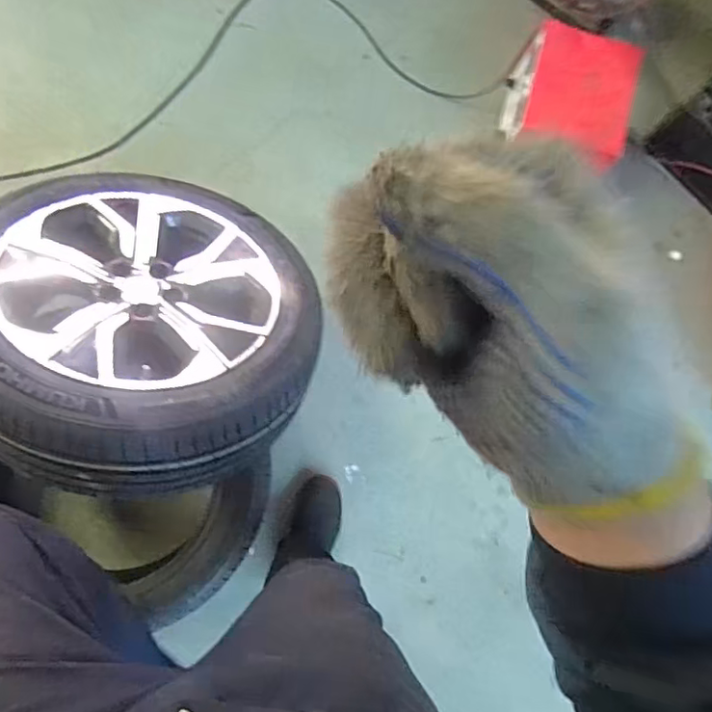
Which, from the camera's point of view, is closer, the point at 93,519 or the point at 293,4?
the point at 93,519

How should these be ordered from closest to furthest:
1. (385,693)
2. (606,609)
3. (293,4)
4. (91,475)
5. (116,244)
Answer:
(606,609) < (385,693) < (91,475) < (116,244) < (293,4)

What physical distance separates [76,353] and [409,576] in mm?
952

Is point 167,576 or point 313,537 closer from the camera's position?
point 167,576

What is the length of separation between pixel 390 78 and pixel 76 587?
1.427m

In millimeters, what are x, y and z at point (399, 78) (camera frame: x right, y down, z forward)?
(104, -716, 1599)

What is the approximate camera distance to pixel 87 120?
1539mm

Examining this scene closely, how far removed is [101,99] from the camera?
5.048ft

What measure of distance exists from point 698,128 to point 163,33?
4.409ft

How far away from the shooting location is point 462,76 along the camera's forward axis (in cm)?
161.1

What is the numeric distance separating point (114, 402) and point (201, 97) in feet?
3.442

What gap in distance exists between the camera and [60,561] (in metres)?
0.655

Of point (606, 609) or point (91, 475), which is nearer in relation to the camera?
point (606, 609)

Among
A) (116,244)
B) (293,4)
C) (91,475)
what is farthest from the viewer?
(293,4)

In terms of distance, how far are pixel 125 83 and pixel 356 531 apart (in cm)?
129.1

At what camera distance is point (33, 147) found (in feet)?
4.994

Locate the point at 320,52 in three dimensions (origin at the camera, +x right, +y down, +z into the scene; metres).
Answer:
(-0.101, -0.790, 1.600)

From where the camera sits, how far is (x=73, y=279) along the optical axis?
3.422 feet

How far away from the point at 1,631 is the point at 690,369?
1.611 metres

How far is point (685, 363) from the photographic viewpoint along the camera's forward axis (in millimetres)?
1610

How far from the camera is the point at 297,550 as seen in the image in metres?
1.385

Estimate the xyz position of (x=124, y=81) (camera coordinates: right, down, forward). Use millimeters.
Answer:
(-603, -705, 1541)

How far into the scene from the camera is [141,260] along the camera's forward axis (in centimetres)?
112.3
